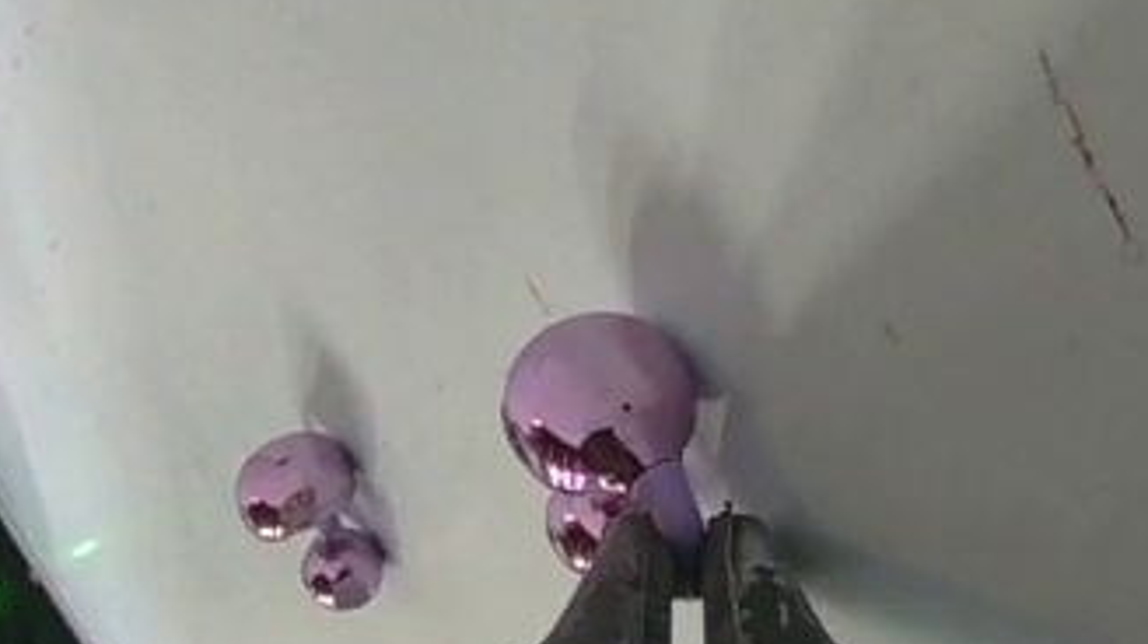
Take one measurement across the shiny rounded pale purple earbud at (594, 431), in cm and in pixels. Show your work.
Actual span ≈ 1.8 cm
Endpoints: (510, 436), (692, 427)
Span in the image = √((692 − 510)² + (436 − 427)²) = 182 px
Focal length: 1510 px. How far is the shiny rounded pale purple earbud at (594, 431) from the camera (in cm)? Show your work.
Distance from the camera = focal length × actual span ÷ span in the image = 1510 × 1.8 ÷ 182 = 14.9 cm
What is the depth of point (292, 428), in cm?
25.2
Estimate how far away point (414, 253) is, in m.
0.184
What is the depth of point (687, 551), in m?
0.137
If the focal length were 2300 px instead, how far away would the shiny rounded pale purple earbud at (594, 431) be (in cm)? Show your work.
Distance from the camera = focal length × actual span ÷ span in the image = 2300 × 1.8 ÷ 182 = 22.7 cm
